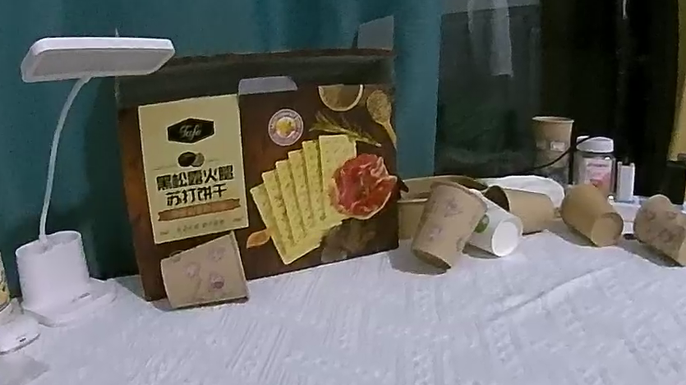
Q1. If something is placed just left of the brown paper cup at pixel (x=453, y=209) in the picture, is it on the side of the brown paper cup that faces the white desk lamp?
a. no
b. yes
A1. b

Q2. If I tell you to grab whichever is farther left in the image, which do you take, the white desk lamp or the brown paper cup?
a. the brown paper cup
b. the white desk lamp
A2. b

